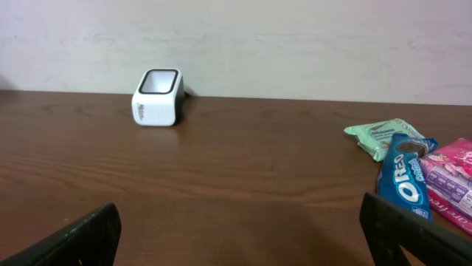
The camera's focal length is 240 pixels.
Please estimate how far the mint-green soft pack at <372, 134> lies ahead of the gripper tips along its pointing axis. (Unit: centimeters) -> 30.0
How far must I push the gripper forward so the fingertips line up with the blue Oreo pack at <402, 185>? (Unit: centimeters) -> 17.6
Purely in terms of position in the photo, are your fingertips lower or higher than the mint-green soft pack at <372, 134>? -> lower
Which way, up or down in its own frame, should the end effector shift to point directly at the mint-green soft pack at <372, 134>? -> down
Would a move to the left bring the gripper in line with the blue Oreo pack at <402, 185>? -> no
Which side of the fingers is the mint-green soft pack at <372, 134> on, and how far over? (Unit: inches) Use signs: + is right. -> +9.3
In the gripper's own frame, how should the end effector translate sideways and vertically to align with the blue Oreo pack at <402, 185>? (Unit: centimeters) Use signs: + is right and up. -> (+21.2, -11.5)
